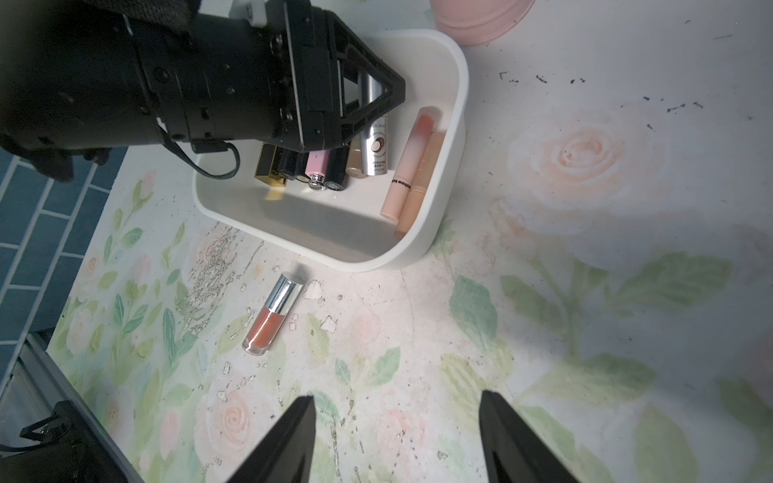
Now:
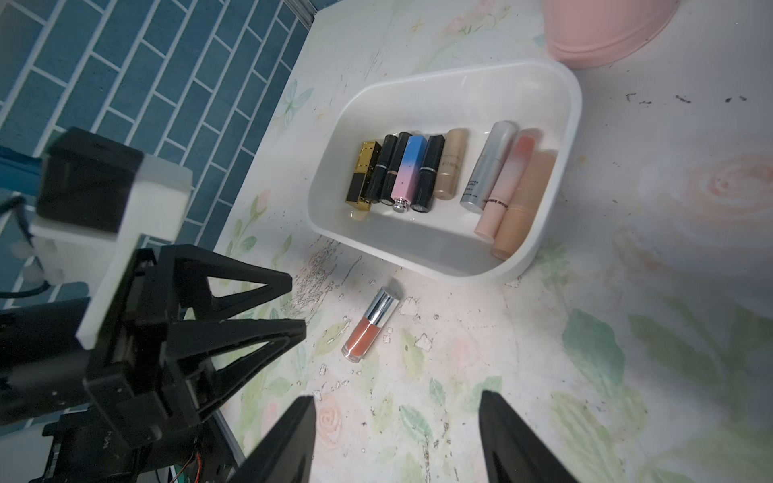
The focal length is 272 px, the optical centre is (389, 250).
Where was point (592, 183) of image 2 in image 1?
[472, 157]
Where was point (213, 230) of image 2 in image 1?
[87, 224]
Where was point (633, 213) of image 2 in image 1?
[504, 183]
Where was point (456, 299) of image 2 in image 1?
[358, 277]
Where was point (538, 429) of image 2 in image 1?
[430, 390]
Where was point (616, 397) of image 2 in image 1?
[491, 350]
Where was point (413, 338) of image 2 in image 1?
[318, 321]
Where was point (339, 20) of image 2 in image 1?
out of view
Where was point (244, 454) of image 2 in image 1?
on the gripper
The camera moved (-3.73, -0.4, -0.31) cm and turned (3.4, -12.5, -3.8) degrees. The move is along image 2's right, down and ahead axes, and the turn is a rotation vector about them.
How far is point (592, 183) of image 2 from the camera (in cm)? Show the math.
Match in image 1: (472, 157)
Lens distortion: small
With the camera's turn undone = (472, 157) rotated by (-3.4, 12.5, 3.8) degrees = (547, 175)
Shift in x = 547 - 592 = -45 px
Pixels from centre = 547 - 389 = 158 px
Depth = (focal length · move right - pixels from centre · move ahead) / shift = (272 · (-3.73) - 158 · (-0.31)) / (-45) = (-1014.56 - (-48.98)) / (-45) = -965.58 / (-45) = 21.5 cm
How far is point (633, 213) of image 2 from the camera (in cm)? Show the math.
Match in image 1: (504, 183)
Lens distortion: small
With the camera's turn undone = (504, 183) rotated by (-3.4, 12.5, 3.8) degrees = (585, 203)
Shift in x = 585 - 633 = -48 px
Pixels from centre = 585 - 389 = 196 px
Depth = (focal length · move right - pixels from centre · move ahead) / shift = (272 · (-3.73) - 196 · (-0.31)) / (-48) = (-1014.56 - (-60.76)) / (-48) = -953.8 / (-48) = 19.9 cm
